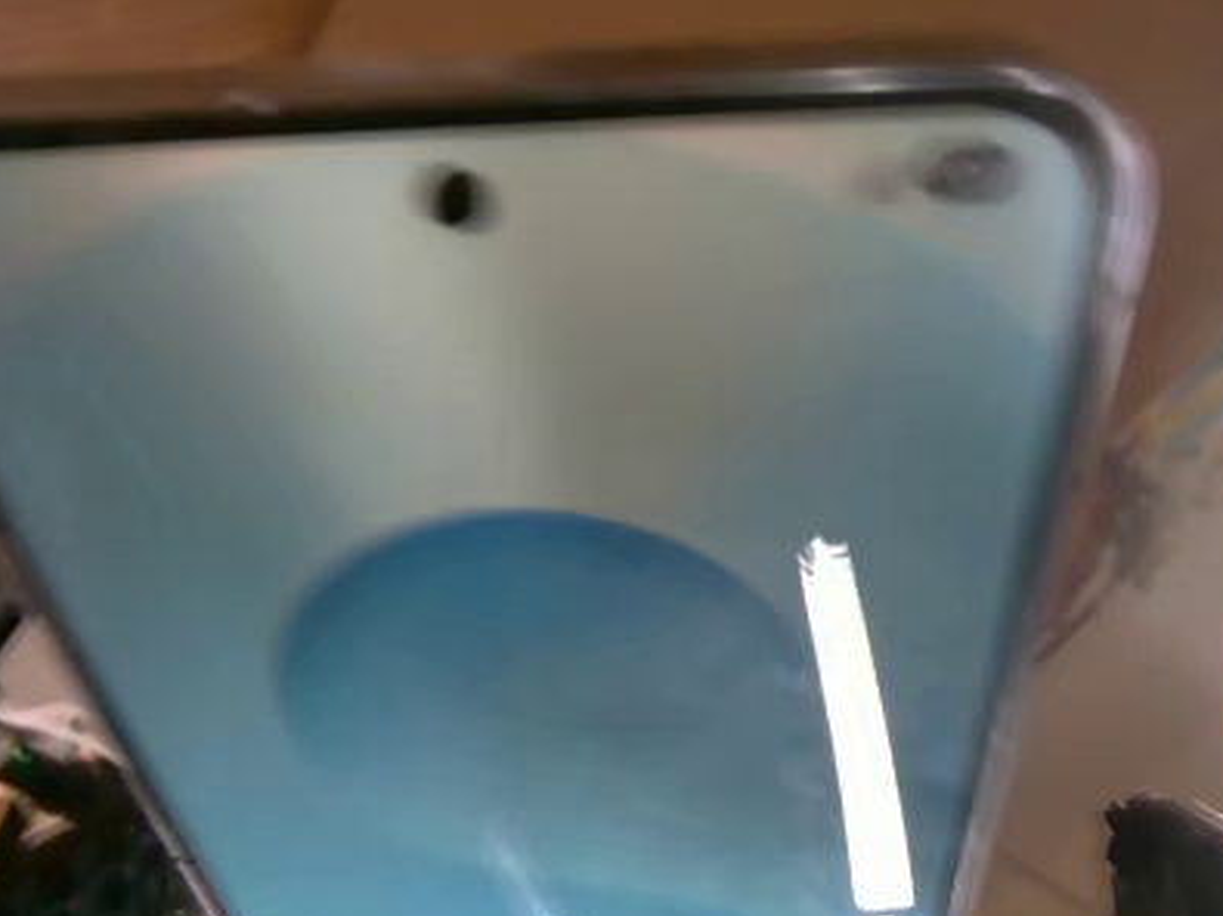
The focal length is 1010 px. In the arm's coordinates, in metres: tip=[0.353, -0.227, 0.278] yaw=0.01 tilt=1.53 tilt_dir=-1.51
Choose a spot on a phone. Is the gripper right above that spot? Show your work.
Phone: pixel (512, 403)
Going straight down, the gripper lands at: (315, 644)
Offset right in the picture: about 0.032 m
Offset up in the picture: about 0.009 m
Picture right, in the arm's axes = (cos(yaw), sin(yaw)) = (cos(0.01), sin(0.01)) = (1.000, 0.010)
Picture up, in the arm's axes = (-sin(yaw), cos(yaw)) = (-0.010, 1.000)
Move = offset right * picture right + offset up * picture up = 0.032 * (1.000, 0.010) + 0.009 * (-0.010, 1.000) = (0.032, 0.009) m
Goal = tip + move = (0.353, -0.227) + (0.032, 0.009) = (0.385, -0.218) m
Length of the move = sqrt(0.032^2 + 0.009^2) = 0.033 m
Lined up (within 0.02 m)? 0.033 >= 0.02, so no
